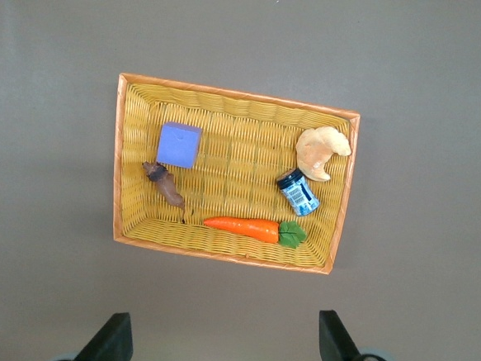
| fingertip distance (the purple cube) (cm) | 40 |
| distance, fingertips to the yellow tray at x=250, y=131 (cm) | 44 |
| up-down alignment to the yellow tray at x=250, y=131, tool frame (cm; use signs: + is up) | 13 |
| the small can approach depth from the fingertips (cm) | 39 |
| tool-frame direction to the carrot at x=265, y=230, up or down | down |
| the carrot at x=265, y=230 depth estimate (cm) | 58 |
